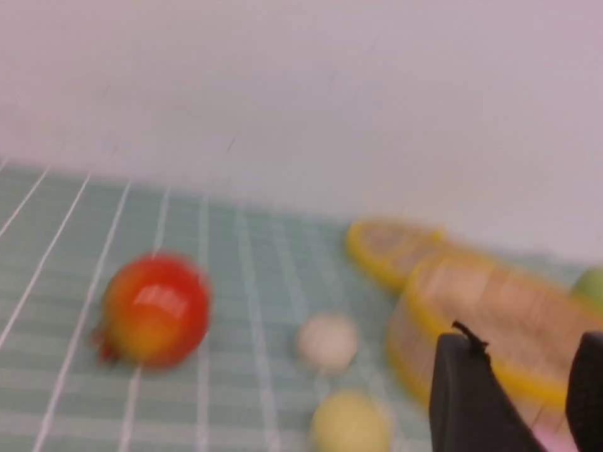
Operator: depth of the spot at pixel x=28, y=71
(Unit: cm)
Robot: 68.7cm
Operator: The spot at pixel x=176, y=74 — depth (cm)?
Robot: 71.4cm
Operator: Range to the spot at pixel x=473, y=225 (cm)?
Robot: 88.2cm
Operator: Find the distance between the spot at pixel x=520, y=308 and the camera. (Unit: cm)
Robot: 60.9cm
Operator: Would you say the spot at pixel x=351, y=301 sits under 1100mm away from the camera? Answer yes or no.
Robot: Yes
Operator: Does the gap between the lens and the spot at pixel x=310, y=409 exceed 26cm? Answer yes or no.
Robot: Yes
